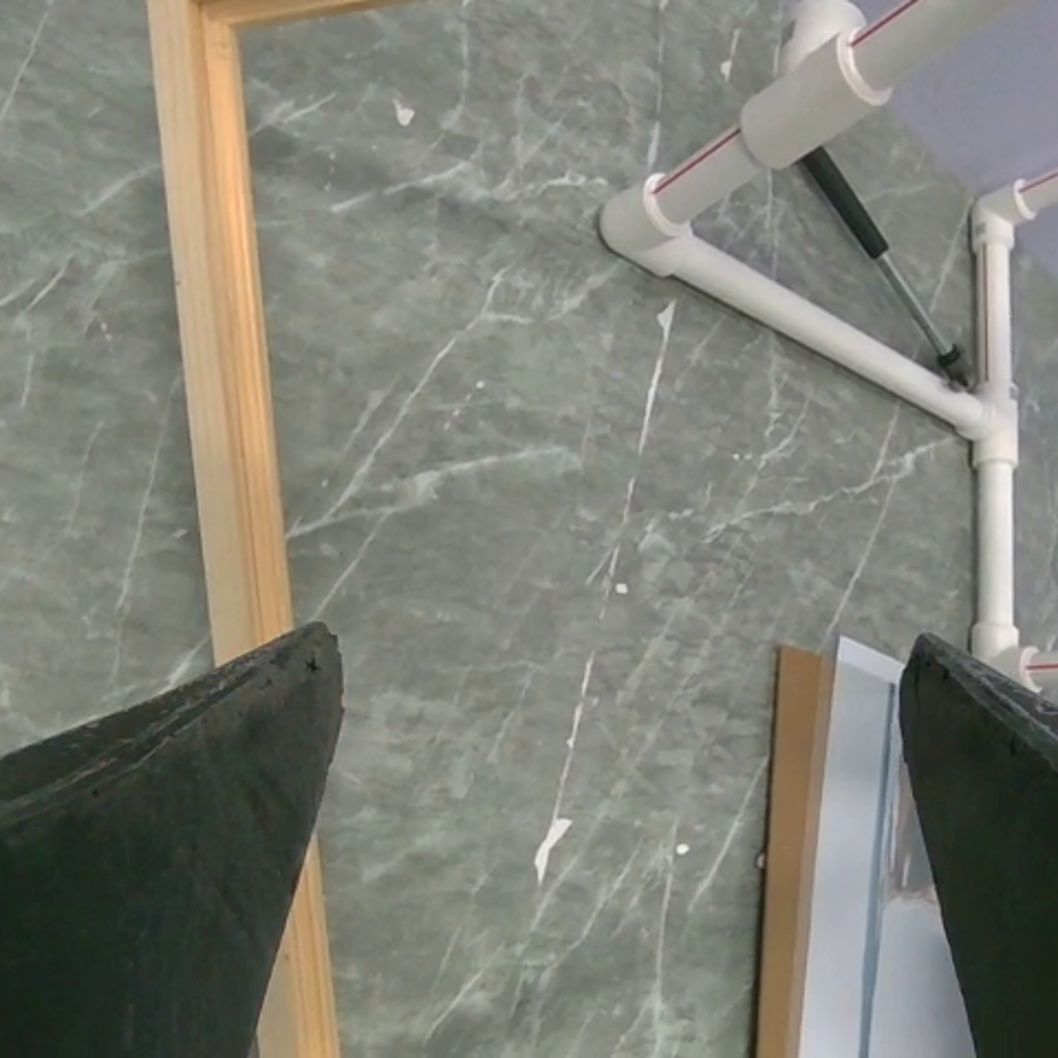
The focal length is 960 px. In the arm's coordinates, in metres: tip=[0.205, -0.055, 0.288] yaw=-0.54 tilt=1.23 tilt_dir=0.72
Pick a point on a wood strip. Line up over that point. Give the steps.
Wood strip: pixel (230, 474)
Spot straight below the gripper: (154, 705)
Offset right in the image: about 0.005 m
Offset up in the image: about 0.081 m
Image right, in the arm's axes = (cos(yaw), sin(yaw)) = (cos(-0.54), sin(-0.54)) = (0.858, -0.514)
Image up, in the arm's axes = (-sin(yaw), cos(yaw)) = (0.514, 0.858)
Move = offset right * image right + offset up * image up = 0.005 * (0.858, -0.514) + 0.081 * (0.514, 0.858) = (0.046, 0.067) m
New position = tip + move = (0.205, -0.055) + (0.046, 0.067) = (0.251, 0.012) m
Length of the move = sqrt(0.046^2 + 0.067^2) = 0.081 m
Lined up already (within 0.02 m)? 0.081 >= 0.02, so no
